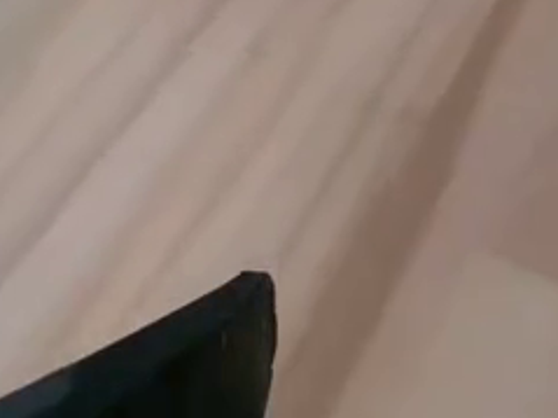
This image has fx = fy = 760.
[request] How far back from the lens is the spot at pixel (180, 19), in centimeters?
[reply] I'd estimate 38.3 cm.
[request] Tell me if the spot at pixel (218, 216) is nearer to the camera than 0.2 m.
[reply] No
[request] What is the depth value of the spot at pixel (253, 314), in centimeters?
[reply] Estimated at 9.8 cm.
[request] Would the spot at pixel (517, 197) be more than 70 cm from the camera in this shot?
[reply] No
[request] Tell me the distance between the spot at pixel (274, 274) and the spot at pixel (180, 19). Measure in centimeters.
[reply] The distance is about 13.8 cm.
